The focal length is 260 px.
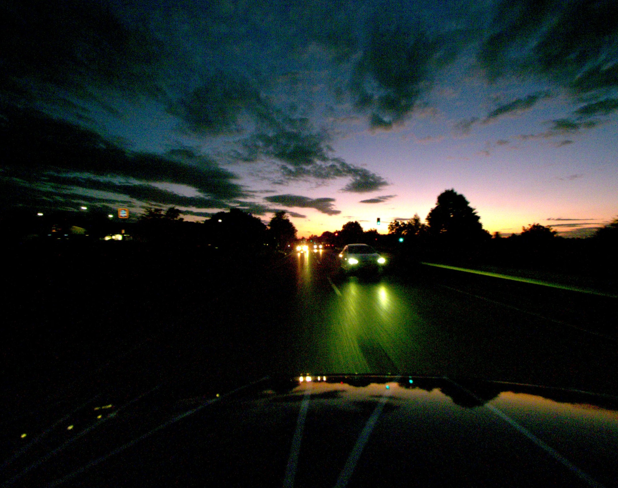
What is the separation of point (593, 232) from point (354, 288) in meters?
87.6

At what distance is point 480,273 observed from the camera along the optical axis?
748cm

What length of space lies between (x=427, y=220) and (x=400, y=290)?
44.0 m

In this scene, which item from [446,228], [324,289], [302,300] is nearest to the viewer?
[302,300]

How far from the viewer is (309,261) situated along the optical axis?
907 inches

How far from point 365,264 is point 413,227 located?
43148mm

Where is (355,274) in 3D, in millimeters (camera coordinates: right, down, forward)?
(2403, 1572, 12986)

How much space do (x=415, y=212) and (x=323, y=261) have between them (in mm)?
39730

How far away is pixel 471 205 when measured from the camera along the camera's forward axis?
159 ft

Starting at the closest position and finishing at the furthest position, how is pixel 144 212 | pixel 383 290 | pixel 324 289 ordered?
pixel 383 290
pixel 324 289
pixel 144 212

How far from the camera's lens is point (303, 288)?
371 inches

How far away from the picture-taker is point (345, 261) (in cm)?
1382

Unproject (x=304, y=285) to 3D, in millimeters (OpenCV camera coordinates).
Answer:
(-136, 1648, 10206)

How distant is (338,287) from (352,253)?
5491mm

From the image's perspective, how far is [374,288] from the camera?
902 centimetres

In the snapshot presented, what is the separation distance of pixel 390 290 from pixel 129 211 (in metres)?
77.7

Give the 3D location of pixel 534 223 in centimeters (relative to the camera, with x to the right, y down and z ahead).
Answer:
(6980, -634, 7755)

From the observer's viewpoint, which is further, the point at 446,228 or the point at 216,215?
the point at 216,215

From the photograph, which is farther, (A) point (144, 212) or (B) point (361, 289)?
(A) point (144, 212)

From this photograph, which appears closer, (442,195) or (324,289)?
(324,289)

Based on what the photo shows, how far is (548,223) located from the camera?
77464 millimetres

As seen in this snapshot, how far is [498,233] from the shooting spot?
2462cm

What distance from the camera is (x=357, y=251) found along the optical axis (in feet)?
51.7
